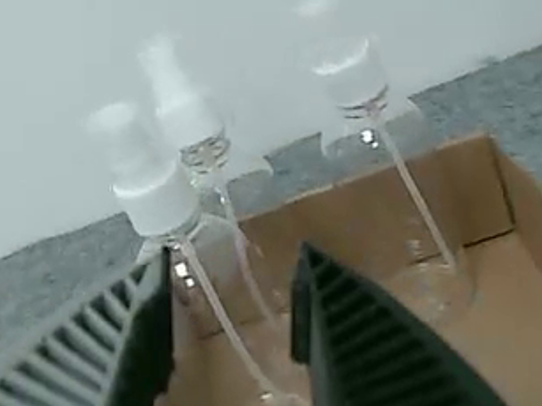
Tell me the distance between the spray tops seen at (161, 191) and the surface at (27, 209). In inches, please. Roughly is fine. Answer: 11 in
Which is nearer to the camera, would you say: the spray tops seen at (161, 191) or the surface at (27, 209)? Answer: the spray tops seen at (161, 191)
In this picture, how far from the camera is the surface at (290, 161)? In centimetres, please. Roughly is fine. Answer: 49 cm
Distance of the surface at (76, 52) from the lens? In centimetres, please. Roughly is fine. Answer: 46 cm
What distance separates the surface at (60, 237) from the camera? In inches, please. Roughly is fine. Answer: 20 in
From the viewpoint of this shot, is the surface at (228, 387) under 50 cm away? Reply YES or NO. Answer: YES
